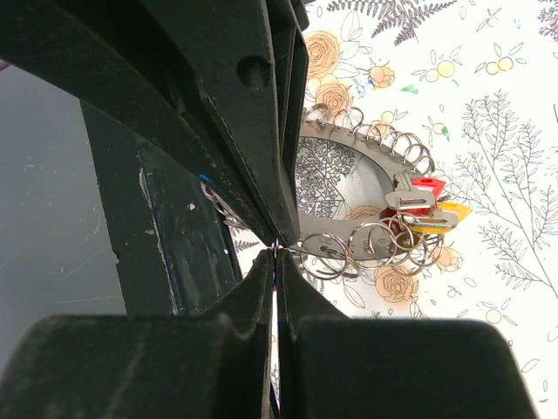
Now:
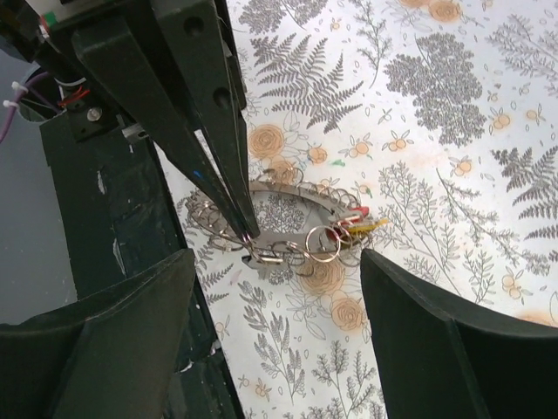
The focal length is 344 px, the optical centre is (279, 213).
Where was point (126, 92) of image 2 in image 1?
moved
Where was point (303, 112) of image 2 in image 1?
[370, 12]
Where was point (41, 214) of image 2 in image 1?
[69, 134]
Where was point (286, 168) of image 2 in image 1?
[339, 93]
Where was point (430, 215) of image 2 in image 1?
[529, 171]
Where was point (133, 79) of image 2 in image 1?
moved
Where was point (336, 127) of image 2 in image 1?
[412, 35]
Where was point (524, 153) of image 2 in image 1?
out of view
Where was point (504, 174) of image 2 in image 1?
out of view
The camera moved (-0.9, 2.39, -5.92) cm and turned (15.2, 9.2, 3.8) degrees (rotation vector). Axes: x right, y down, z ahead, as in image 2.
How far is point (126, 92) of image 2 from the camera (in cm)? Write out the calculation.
Same point in image 1: it moved, so can't triangulate
Depth ≈ 13.7 cm
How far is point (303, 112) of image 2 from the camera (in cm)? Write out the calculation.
Same point in image 1: (370, 12)
Lens distortion: small
Without the rotation = (370, 12) rotated by (-15.2, -9.2, -3.8) degrees = (297, 120)
Disparity in y = 120 - 112 = 8 px, too small to triangulate
Depth ≈ 35.9 cm
